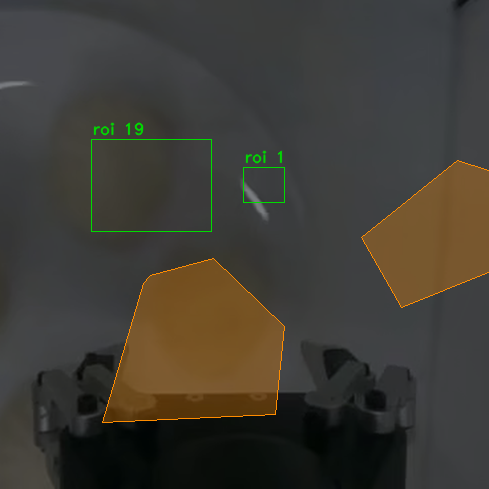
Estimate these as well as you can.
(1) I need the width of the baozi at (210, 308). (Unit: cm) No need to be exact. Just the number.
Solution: 8
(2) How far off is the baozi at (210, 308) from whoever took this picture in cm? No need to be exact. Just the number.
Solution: 30
